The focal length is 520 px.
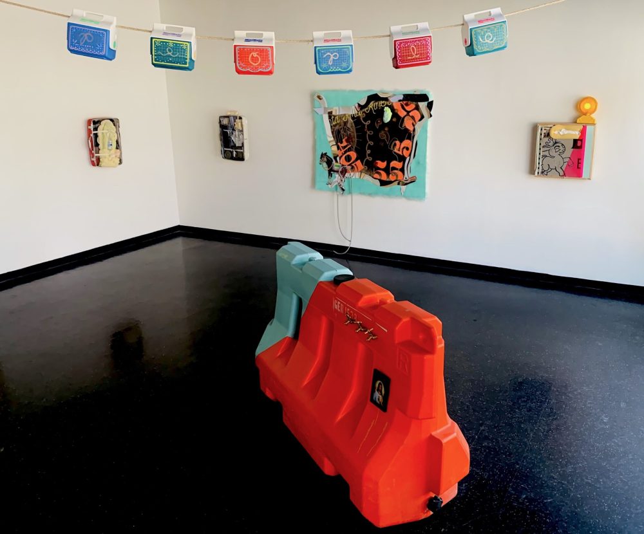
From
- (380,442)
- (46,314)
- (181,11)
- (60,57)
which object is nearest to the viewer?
(380,442)

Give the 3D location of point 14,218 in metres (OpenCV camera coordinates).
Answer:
(-2.77, -0.44, 4.68)

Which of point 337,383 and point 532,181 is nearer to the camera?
point 337,383

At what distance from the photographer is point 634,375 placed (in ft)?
9.91

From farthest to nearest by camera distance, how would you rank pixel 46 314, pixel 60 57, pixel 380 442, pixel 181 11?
pixel 181 11 → pixel 60 57 → pixel 46 314 → pixel 380 442

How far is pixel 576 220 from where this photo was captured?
435 cm

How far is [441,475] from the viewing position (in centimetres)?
187

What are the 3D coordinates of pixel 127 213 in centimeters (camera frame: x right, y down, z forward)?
(-217, -59, 581)

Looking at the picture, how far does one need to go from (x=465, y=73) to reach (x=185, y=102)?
10.5 ft

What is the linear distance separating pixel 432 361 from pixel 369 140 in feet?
11.7

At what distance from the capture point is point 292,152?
5.55m

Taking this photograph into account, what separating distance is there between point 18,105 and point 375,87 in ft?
10.5

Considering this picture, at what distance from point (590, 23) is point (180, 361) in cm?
388

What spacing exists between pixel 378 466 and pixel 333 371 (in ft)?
1.70

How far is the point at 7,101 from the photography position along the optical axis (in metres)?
4.48

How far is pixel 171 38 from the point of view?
3102 millimetres

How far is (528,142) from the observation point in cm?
439

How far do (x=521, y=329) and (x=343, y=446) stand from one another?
211 cm

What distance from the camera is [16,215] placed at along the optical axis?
4.70 m

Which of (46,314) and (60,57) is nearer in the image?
(46,314)

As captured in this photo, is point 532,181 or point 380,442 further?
point 532,181

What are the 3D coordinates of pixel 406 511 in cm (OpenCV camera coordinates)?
(31, 91, 193)

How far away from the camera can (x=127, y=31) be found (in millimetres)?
5496
